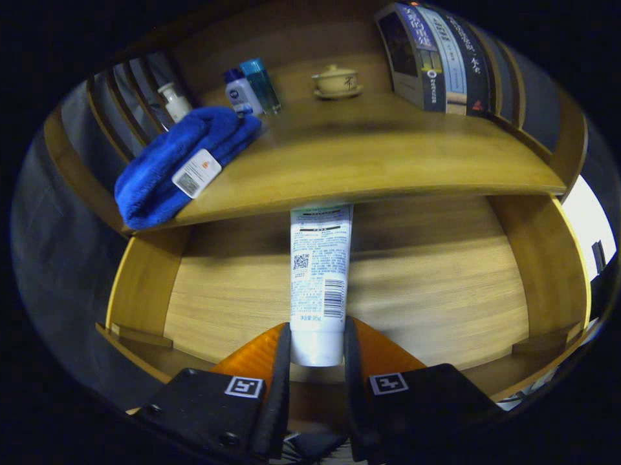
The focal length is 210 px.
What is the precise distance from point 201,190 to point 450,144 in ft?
0.82

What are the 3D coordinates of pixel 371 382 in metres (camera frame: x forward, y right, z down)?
(0.058, 0.023, 0.065)

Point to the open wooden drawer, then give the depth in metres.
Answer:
[434, 278], 0.202 metres

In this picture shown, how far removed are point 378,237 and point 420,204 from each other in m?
0.09

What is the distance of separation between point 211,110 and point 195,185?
0.10m

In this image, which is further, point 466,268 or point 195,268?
point 195,268

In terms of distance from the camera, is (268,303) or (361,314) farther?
(268,303)

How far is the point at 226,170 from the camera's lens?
0.21 metres

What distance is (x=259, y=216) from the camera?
324 millimetres

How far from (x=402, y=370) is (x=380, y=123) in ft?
0.84

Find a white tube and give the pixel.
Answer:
[319, 278]

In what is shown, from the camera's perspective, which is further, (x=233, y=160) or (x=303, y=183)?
(x=233, y=160)

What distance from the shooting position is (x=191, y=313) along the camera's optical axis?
0.846 feet

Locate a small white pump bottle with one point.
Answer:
(174, 101)

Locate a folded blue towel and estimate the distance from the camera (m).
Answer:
(182, 162), 0.171 m

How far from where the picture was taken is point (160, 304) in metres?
0.26

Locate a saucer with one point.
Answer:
[336, 82]

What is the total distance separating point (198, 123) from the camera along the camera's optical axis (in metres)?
0.17

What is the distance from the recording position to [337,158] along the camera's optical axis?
0.17m

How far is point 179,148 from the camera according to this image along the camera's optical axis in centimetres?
16.1

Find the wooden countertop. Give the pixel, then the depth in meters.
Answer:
(363, 162), 0.158 meters

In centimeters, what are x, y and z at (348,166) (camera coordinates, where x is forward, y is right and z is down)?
(15.9, 3.0, -6.0)

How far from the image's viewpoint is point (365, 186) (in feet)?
0.46
